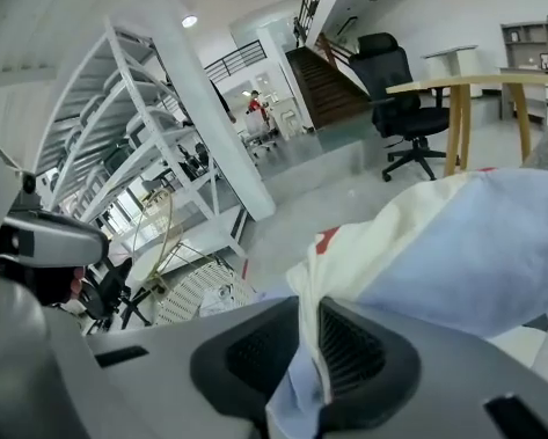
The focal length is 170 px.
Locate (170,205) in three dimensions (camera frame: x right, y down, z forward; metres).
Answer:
(-0.522, -0.066, 0.854)

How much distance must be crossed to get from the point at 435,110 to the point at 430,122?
1.000 feet

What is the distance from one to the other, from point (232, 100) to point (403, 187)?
689.9 centimetres

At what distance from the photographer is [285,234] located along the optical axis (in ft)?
4.378

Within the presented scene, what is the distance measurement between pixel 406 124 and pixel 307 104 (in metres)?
2.422

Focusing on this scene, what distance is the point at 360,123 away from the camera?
1.964 m

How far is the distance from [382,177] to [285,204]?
93.9 centimetres

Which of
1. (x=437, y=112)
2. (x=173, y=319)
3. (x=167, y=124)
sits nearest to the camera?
(x=173, y=319)

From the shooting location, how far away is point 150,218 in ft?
3.813

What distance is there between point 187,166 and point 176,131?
336.8cm

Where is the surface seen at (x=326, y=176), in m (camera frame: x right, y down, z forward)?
(0.500, -0.423, 1.619)

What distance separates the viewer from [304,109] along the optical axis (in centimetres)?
280.7

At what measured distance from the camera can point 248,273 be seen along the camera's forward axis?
1190mm

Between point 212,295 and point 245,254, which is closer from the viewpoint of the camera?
point 212,295

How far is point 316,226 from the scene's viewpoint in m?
1.220

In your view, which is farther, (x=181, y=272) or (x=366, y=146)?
(x=181, y=272)

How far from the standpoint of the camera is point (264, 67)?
16.999ft

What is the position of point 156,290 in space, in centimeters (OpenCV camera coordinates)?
(-115.8, 67.5, 155.8)

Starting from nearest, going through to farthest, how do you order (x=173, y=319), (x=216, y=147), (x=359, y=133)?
(x=173, y=319)
(x=216, y=147)
(x=359, y=133)

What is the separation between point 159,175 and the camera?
364.5 cm

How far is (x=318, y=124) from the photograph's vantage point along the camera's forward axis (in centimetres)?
288.6

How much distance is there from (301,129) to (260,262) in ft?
10.049

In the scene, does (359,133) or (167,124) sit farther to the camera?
(359,133)
